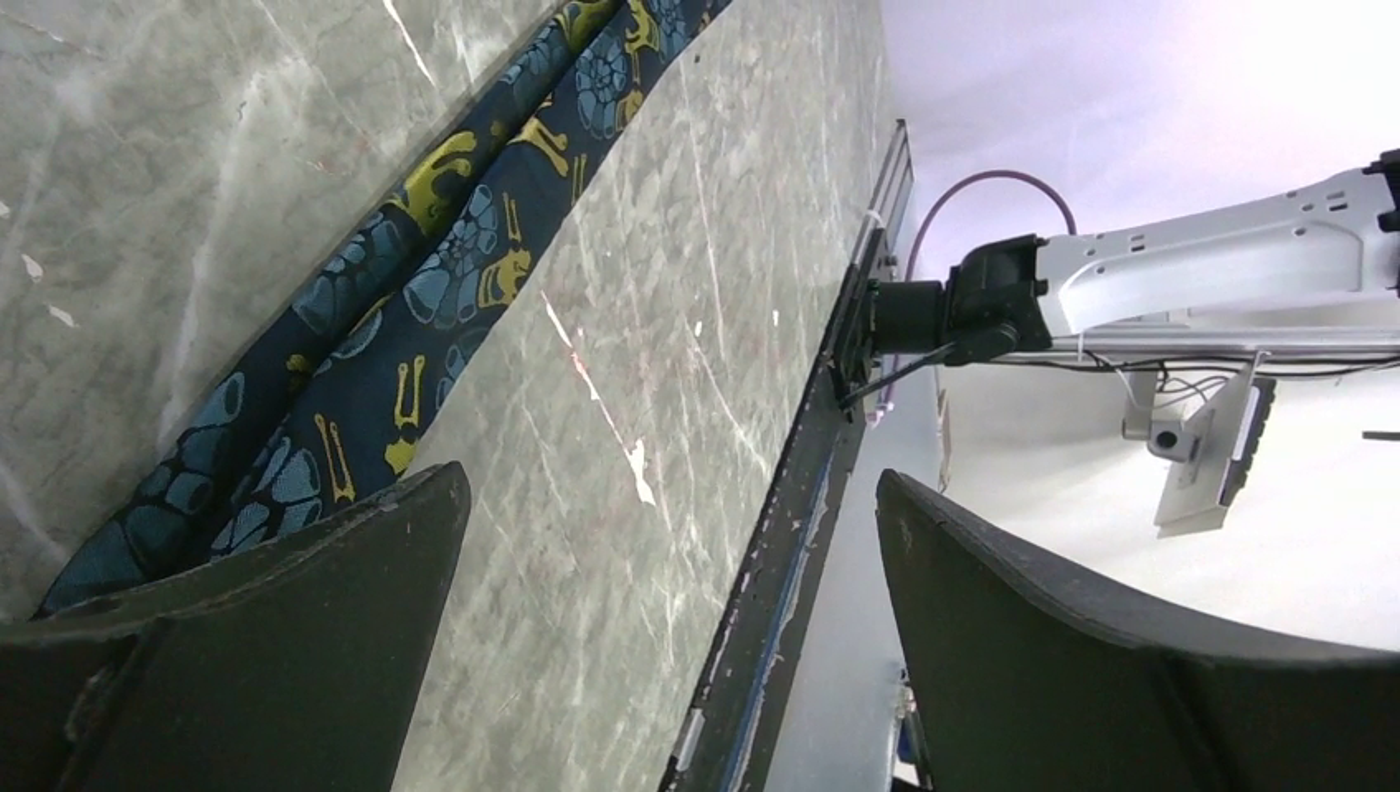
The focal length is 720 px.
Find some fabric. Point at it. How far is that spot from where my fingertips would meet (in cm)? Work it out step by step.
Where the fingertips would meet: at (668, 484), depth ≈ 14.9 cm
Fabric: at (299, 441), depth ≈ 14.9 cm
Forward = object depth − fingertip depth = 14.9 − 14.9 = 0.0 cm
Right of the fingertips ≈ -7.8 cm
Down from the fingertips ≈ -0.9 cm
Total distance = √(forward² + right² + down²) = √(0.0² + (-7.8)² + (-0.9)²) = 7.9 cm
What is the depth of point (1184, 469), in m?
0.948
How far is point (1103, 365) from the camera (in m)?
0.895
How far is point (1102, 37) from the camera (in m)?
0.656
